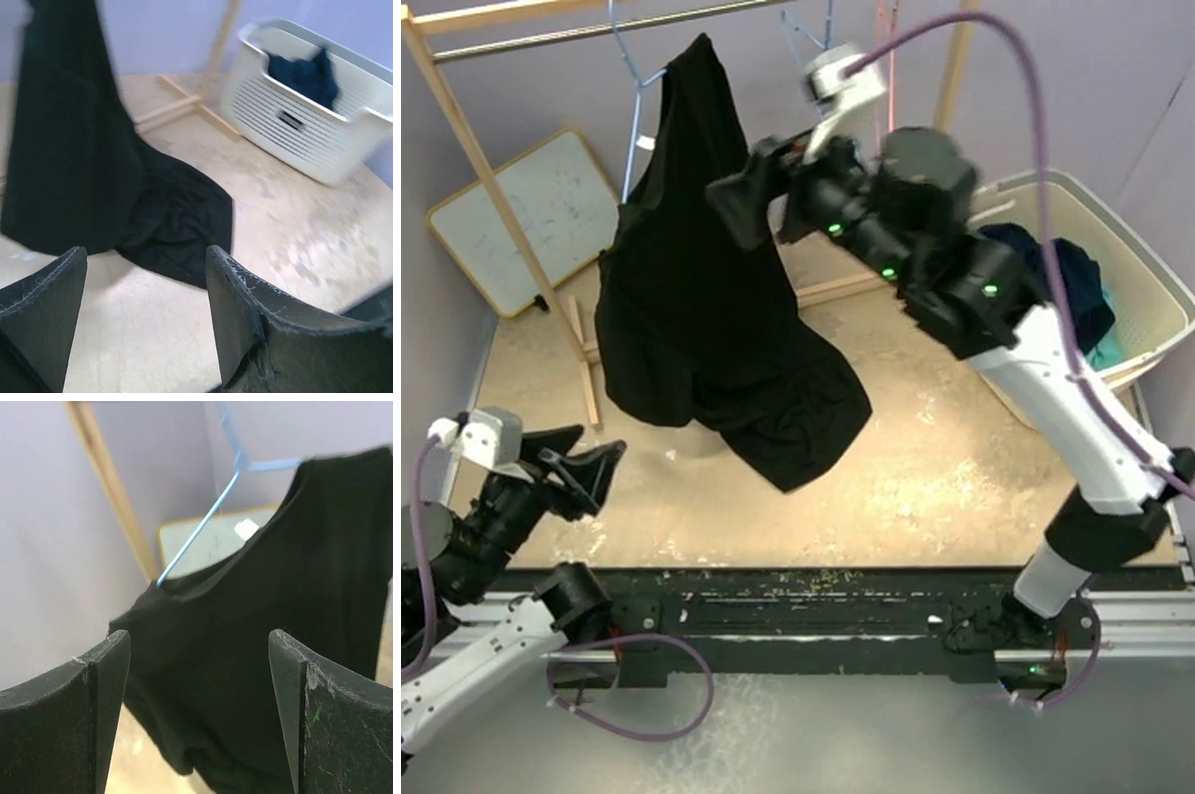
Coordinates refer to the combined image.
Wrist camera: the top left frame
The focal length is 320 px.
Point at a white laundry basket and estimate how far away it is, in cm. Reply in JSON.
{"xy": [307, 122], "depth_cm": 64.1}
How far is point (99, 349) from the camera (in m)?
0.402
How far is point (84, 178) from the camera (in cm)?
27.2
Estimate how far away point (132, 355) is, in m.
0.405
